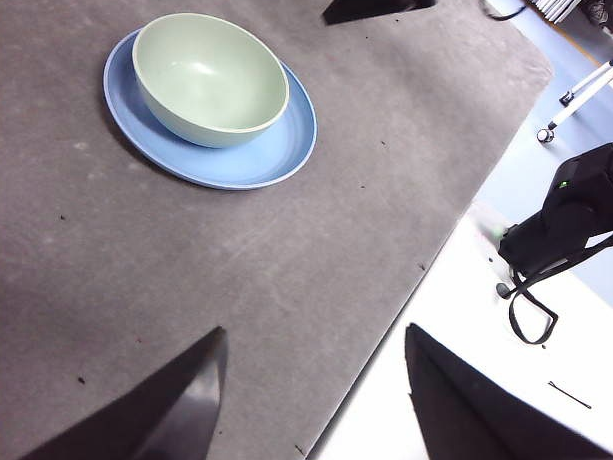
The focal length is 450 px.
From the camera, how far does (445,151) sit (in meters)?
0.588

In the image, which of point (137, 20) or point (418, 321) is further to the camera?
point (137, 20)

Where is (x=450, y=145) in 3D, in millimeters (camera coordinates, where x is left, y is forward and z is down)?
(-191, 599, -112)

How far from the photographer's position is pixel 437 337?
1.438 feet

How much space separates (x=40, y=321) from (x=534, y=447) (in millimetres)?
324

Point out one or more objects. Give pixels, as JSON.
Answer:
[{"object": "tripod leg", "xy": [577, 106]}]

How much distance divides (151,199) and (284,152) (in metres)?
0.143

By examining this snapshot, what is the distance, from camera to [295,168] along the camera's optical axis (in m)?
0.433

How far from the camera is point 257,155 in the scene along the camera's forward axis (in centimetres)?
45.3

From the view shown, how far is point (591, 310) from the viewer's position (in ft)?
1.804

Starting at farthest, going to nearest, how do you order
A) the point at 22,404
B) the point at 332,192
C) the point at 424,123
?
the point at 424,123 > the point at 332,192 > the point at 22,404

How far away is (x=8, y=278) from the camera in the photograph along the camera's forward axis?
1.033 feet

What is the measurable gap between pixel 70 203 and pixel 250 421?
215 millimetres

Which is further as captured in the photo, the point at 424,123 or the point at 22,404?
the point at 424,123

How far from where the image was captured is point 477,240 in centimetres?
52.6

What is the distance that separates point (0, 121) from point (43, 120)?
0.030 meters

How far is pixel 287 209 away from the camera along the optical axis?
0.442m

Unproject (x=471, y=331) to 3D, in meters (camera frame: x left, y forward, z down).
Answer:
(-0.167, 0.458, 0.103)
